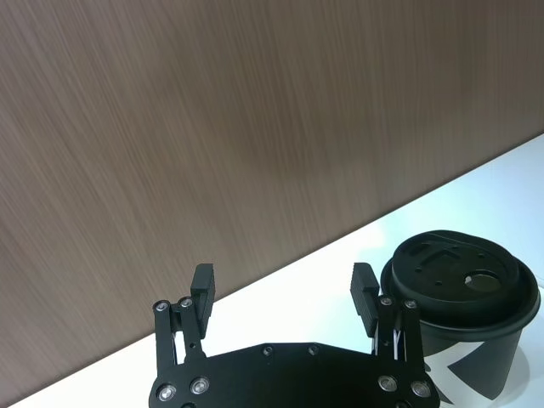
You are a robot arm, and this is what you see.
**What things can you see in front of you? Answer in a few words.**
A lidded cup, a white surface, a wood-grain panel and your black gripper.

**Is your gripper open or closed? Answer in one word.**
Open

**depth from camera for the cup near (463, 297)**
0.187 m

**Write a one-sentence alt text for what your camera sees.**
A black two-fingered gripper reaches over a white surface beside a black-lidded cup, with a brown wood-grain panel behind.

